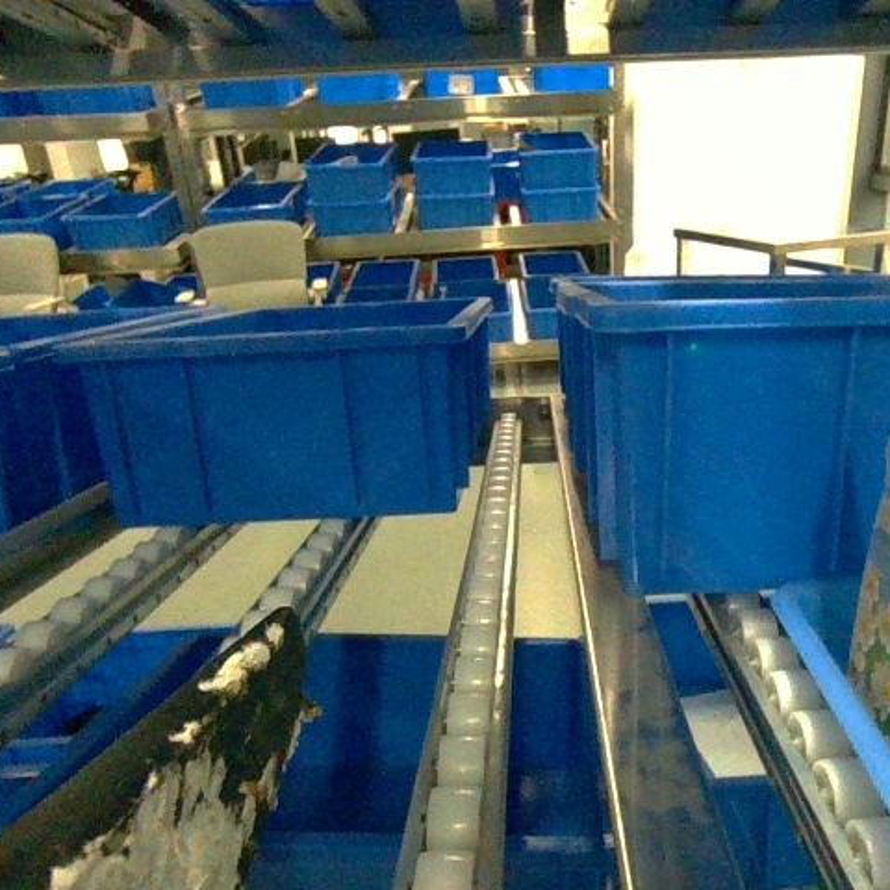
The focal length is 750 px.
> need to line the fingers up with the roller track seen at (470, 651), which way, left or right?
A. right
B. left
B. left
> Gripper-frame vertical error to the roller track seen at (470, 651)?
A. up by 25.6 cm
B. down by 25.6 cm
B. down by 25.6 cm
